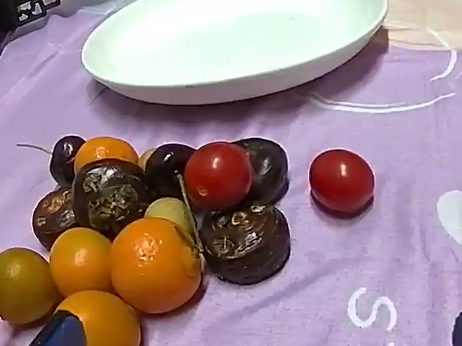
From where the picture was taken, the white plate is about 14.8 inches away.
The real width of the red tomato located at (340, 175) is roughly 1.2 inches.
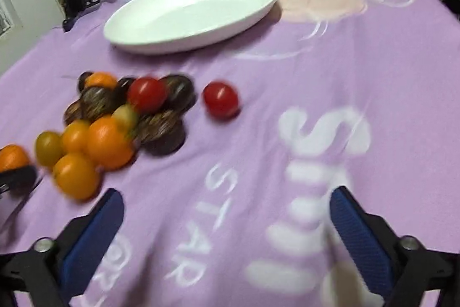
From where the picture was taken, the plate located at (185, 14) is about 14.7 inches away.
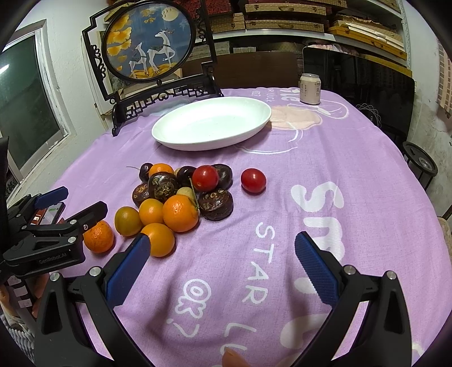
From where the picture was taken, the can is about 15.1 inches away.
